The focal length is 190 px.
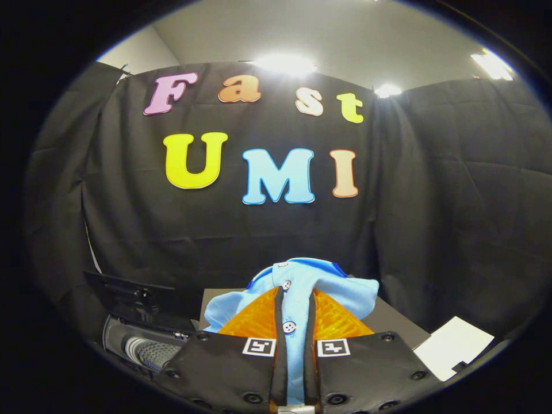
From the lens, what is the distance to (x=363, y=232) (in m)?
1.012

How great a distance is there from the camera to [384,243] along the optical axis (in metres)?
0.906

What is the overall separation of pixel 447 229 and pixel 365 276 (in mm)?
629

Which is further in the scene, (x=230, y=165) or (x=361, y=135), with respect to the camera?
(x=361, y=135)

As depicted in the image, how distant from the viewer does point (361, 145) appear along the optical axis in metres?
0.997

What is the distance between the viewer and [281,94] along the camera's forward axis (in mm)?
885

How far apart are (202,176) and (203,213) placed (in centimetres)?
19.7

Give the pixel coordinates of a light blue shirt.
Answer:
(295, 282)

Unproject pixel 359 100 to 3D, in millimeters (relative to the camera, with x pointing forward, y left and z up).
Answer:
(989, -528, 846)

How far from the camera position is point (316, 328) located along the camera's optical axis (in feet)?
0.254

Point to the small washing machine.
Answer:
[143,345]

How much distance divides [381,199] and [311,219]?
444 mm

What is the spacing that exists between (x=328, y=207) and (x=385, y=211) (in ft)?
1.105

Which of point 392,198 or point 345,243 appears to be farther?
point 345,243

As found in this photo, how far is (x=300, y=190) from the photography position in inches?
36.90

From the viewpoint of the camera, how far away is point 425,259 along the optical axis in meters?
0.678

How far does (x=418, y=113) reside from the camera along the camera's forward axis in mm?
732

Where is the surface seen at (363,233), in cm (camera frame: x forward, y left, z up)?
(101.2, -50.9, -17.5)

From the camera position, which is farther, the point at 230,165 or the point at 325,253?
the point at 325,253
